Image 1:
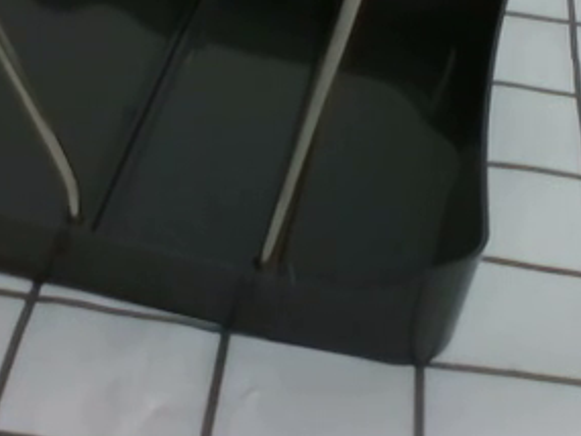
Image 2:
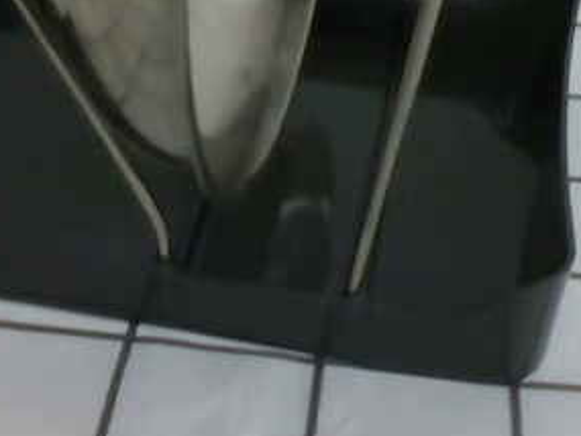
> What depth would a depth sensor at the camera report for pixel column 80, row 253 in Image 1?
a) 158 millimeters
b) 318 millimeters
b)
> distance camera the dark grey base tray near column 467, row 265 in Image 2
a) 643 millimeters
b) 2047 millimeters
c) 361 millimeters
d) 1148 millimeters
c)
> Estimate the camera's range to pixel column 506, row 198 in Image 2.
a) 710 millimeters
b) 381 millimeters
b)
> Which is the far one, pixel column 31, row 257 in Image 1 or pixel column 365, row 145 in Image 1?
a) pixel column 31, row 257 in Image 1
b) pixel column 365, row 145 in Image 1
b)
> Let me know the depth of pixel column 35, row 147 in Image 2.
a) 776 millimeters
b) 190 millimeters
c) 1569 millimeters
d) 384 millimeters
d)
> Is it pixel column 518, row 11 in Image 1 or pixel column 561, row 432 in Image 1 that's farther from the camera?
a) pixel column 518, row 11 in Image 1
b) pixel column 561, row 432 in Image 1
a)
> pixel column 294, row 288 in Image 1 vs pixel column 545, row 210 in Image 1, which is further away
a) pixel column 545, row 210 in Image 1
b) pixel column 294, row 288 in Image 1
a)
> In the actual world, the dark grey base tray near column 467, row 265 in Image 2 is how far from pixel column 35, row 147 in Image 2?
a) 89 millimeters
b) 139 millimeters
b)
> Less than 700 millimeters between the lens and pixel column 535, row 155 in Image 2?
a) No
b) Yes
b)
